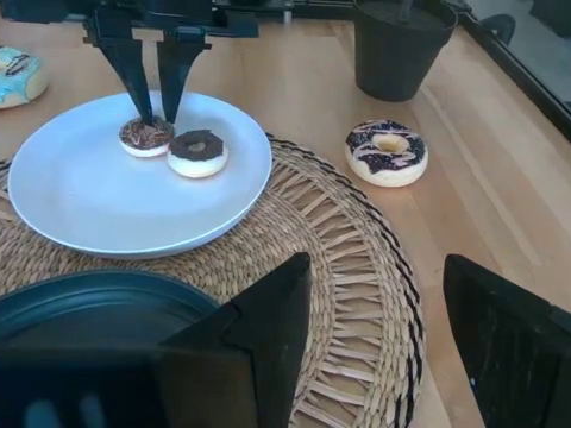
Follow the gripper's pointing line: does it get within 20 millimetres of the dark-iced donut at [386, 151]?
no
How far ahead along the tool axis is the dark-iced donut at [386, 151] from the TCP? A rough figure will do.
28 centimetres
